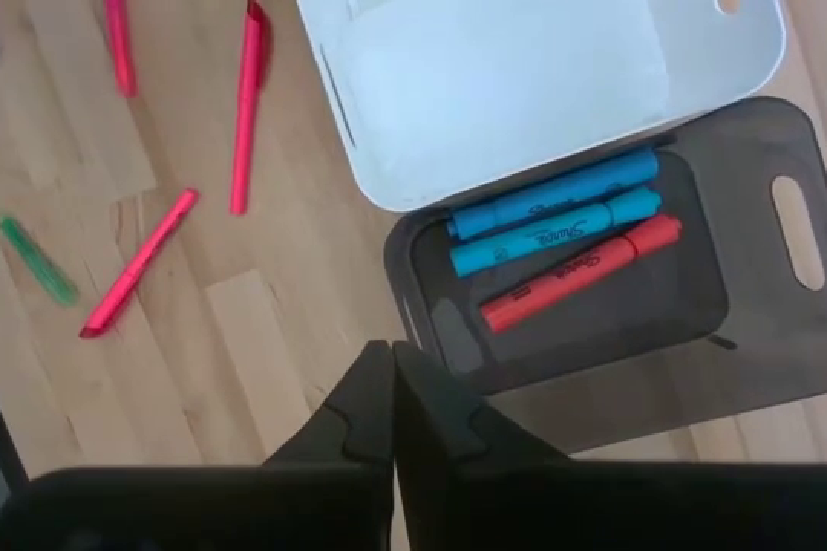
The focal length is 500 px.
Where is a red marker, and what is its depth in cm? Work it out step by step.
Location: (581, 274)
Endpoints: (485, 322), (679, 221)
Apparent size = sqrt((679 - 485)**2 + (322 - 221)**2) = 219 px
Physical size ~ 12.4 cm
Distance = focal length * physical size / apparent size = 500 * 12.4 / 219 = 28.3 cm
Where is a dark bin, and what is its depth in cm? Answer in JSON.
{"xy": [745, 312], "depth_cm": 29.1}
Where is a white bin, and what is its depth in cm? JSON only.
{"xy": [530, 77], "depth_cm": 30.3}
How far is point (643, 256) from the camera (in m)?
0.305
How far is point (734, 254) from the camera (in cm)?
28.9
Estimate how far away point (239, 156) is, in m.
0.331
